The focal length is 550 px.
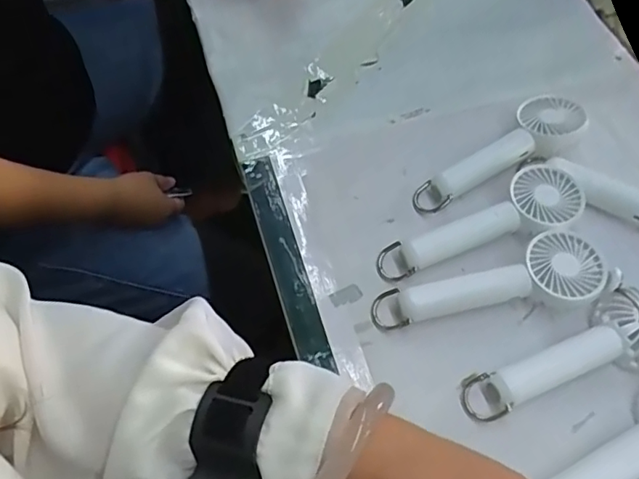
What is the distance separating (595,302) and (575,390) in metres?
0.067

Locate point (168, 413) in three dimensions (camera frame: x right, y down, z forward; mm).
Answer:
(-74, 85, 270)

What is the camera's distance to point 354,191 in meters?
0.462

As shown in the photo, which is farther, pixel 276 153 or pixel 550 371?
pixel 276 153

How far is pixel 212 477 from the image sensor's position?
10.60 inches

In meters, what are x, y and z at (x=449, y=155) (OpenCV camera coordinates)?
(0.114, -0.074, 0.487)

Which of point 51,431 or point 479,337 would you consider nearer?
point 51,431

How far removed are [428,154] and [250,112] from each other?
164 millimetres

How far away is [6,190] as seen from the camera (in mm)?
493

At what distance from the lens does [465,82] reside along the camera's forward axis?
0.534 m

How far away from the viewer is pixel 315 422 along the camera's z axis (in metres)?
0.259

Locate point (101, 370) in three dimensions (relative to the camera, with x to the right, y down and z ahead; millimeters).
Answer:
(-114, 68, 288)

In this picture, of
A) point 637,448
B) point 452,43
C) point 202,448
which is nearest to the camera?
point 202,448

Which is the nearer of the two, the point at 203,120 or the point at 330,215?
the point at 330,215

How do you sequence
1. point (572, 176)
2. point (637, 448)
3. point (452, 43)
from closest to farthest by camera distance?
point (637, 448)
point (572, 176)
point (452, 43)

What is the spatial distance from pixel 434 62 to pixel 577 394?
0.335 m

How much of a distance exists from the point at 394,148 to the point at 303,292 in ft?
0.534

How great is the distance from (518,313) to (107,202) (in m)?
0.435

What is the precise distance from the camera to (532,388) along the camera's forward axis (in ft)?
1.197

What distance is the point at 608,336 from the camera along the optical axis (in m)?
0.377

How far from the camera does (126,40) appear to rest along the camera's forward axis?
0.836 m

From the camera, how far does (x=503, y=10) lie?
590mm

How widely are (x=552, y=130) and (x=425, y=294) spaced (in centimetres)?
18.6
